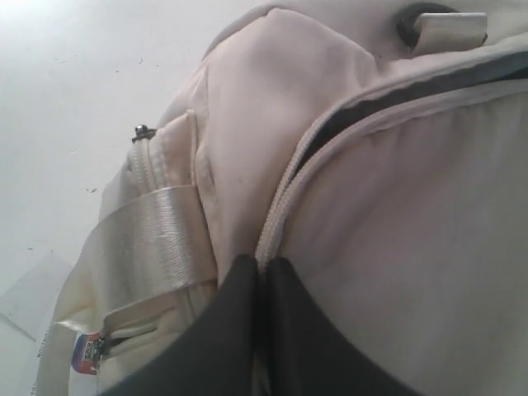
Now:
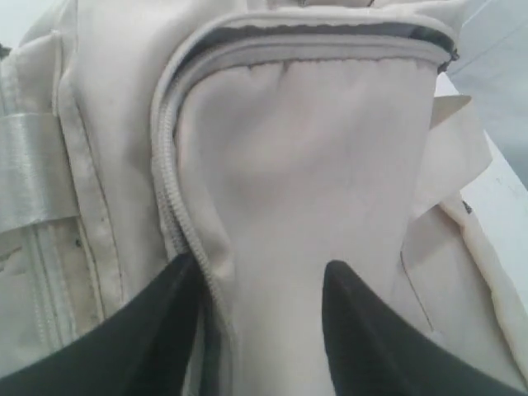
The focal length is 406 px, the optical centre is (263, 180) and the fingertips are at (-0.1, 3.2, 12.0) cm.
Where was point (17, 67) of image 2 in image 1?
[163, 145]
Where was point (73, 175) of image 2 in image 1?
[211, 239]
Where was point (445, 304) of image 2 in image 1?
out of view
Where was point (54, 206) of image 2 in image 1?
[199, 269]
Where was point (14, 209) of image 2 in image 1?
[166, 275]
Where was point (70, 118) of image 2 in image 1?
[206, 187]
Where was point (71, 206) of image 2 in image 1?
[213, 268]
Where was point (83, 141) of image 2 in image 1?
[218, 208]
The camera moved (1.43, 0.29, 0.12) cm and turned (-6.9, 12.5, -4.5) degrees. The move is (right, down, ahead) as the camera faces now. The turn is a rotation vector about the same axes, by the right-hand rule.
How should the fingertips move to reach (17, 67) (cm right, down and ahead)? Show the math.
Match in image 1: (163, 145)
Lens distortion: small
Corrected for the turn = (163, 145) rotated by (6.9, -12.5, 4.5) degrees = (64, 77)
Shift in x = 64 − 17 = 47 px
Pixels from centre = 64 − 263 = -199 px
Depth = (focal length × move right − pixels from centre × move ahead) / shift = (406 × 1.43 − (-199) × 0.12) / 47 = (580.58 − (-23.88)) / 47 = 604.46 / 47 = 12.9 cm
Right of the camera = (x − centre x) × depth / focal length = (17 − 263) × 12.9 / 406 = -7.8 cm
Down from the camera = (y − centre y) × depth / focal length = (67 − 180) × 12.9 / 406 = -3.6 cm
From the fingertips = (right, down, depth) − fingertips = (-7.8, -3.6, 12.9) − (-0.1, 3.2, 12.0) = (-7.7, -6.8, 0.9) cm
If I closed now, would that point be between the fingertips? no
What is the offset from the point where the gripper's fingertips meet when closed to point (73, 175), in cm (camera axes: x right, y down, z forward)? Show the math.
Match in image 1: (211, 239)
Lens distortion: small
Corrected for the turn = (211, 239) rotated by (6.9, -12.5, 4.5) degrees = (115, 183)
Shift in x = 115 − 73 = 42 px
Pixels from centre = 115 − 263 = -148 px
Depth = (focal length × move right − pixels from centre × move ahead) / shift = (406 × 1.43 − (-148) × 0.12) / 42 = (580.58 − (-17.76)) / 42 = 598.34 / 42 = 14.2 cm
Right of the camera = (x − centre x) × depth / focal length = (73 − 263) × 14.2 / 406 = -6.6 cm
Down from the camera = (y − centre y) × depth / focal length = (175 − 180) × 14.2 / 406 = -0.2 cm
From the fingertips = (right, down, depth) − fingertips = (-6.6, -0.2, 14.2) − (-0.1, 3.2, 12.0) = (-6.5, -3.4, 2.2) cm
If I closed now, would that point be between the fingertips? no
